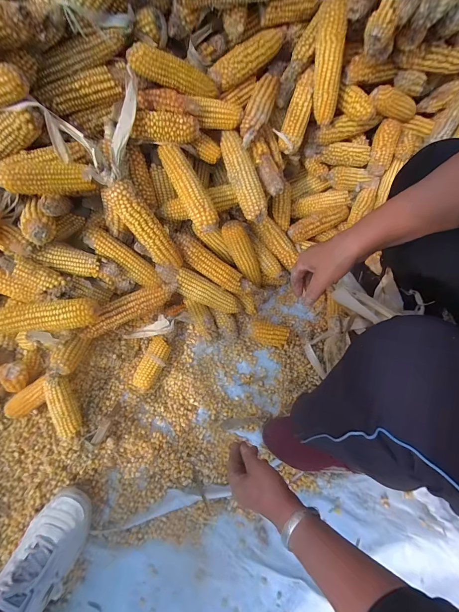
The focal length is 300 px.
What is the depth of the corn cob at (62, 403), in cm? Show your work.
Edge pixels: (52, 373), (72, 438)
Actual span ≈ 13.1 cm
Apparent span = √((72 - 52)² + (438 - 373)²) = 68 px
Distance from the camera = focal length × actual span / apparent span = 300 × 13.1 / 68 = 57.8 cm
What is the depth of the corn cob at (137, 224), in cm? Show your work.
Edge pixels: (113, 182), (176, 269)
Actual span ≈ 19.9 cm
Apparent span = √((176 - 113)² + (269 - 182)²) = 107 px
Distance from the camera = focal length × actual span / apparent span = 300 × 19.9 / 107 = 55.8 cm
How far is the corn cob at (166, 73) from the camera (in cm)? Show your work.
Edge pixels: (126, 51), (218, 95)
Actual span ≈ 17.2 cm
Apparent span = √((218 - 126)² + (95 - 51)²) = 102 px
Distance from the camera = focal length × actual span / apparent span = 300 × 17.2 / 102 = 50.6 cm
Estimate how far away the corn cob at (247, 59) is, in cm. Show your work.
Edge pixels: (215, 82), (286, 28)
Actual span ≈ 16.6 cm
Apparent span = √((286 - 215)² + (82 - 28)²) = 89 px
Distance from the camera = focal length × actual span / apparent span = 300 × 16.6 / 89 = 56.0 cm
